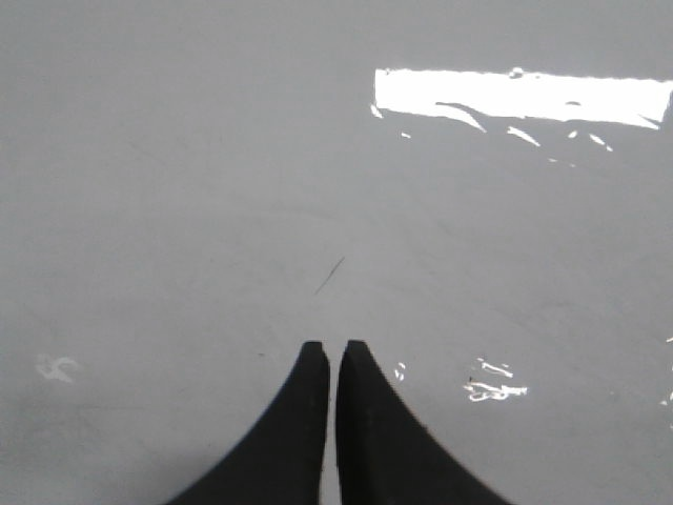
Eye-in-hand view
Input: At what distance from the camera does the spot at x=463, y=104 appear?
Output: 8.3 in or so.
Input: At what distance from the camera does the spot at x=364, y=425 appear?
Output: 3.1 in or so.
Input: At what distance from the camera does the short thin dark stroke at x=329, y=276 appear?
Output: 7.7 in or so.
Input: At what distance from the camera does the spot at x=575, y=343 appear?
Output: 7.7 in or so.
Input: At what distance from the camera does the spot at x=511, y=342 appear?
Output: 7.6 in or so.
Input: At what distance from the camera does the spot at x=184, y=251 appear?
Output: 7.7 in or so.
